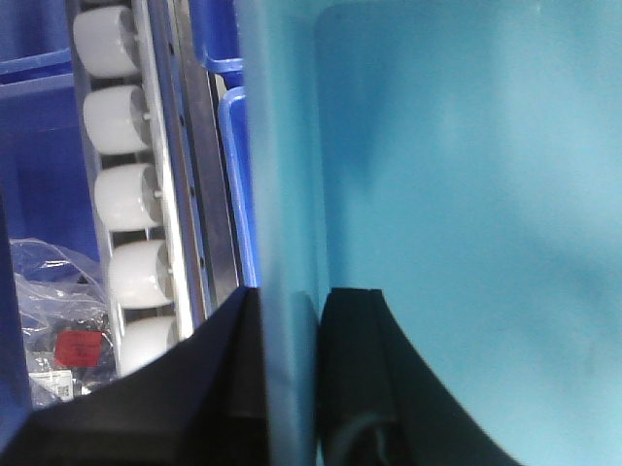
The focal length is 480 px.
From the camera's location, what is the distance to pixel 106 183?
8.56 inches

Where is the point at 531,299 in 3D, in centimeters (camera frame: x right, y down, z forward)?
(7.4, 2.8, 15.3)

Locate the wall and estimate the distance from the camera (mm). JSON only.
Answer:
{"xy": [283, 194], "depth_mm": 103}

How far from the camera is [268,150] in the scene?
3.96 inches

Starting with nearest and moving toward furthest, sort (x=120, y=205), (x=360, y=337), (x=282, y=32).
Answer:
(x=360, y=337) < (x=282, y=32) < (x=120, y=205)

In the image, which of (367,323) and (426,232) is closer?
(367,323)

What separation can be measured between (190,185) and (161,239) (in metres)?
0.035

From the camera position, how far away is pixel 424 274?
0.157 metres

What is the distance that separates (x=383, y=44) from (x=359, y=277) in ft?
0.254

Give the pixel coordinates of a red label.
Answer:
[80,349]

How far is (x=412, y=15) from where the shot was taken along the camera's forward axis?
15.6 centimetres

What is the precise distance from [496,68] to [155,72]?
0.500 ft

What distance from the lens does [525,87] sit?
5.66 inches

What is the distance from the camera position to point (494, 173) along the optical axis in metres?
0.146

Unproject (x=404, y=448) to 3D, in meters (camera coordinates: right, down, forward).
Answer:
(0.014, 0.031, 0.063)

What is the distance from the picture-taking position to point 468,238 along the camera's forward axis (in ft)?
0.487

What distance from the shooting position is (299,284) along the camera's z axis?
0.098 m

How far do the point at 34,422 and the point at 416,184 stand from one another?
4.70 inches

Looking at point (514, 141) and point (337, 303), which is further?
point (514, 141)
